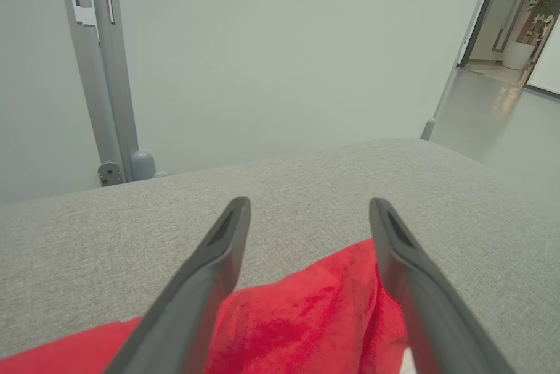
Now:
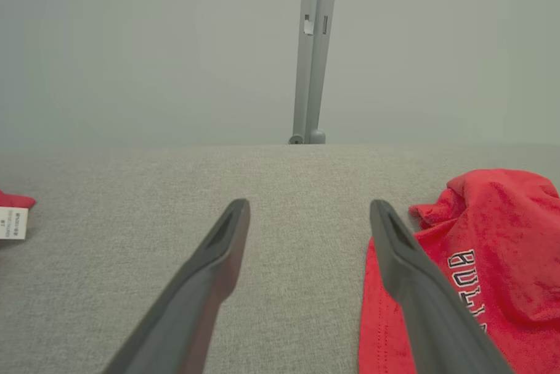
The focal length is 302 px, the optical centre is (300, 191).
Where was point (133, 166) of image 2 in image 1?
out of view
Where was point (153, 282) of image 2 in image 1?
out of view
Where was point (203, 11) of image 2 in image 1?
out of view
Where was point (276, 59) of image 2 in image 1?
[43, 62]
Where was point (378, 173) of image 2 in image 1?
[169, 235]
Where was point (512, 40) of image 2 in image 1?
[346, 29]
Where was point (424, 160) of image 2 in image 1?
[249, 192]
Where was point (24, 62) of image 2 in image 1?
out of view
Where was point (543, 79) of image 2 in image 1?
[382, 69]
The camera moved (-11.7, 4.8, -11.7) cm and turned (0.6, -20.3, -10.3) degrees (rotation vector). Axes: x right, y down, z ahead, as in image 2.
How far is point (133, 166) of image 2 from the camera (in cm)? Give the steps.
Same point in image 1: out of view, so can't triangulate
Estimated depth: about 34.9 cm
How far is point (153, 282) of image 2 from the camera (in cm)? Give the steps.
Same point in image 1: out of view, so can't triangulate
Estimated depth: about 21.9 cm
